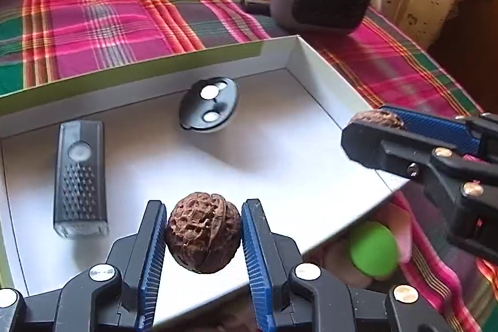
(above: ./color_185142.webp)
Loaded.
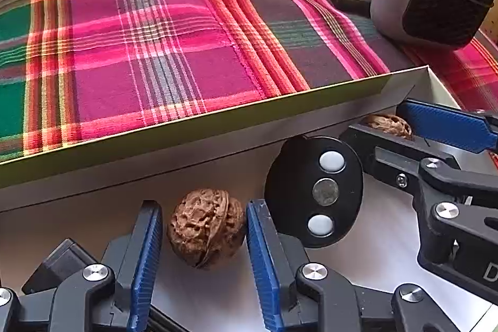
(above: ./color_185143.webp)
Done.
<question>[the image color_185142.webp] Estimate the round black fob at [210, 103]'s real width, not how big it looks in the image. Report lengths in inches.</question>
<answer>About 1.5 in.</answer>
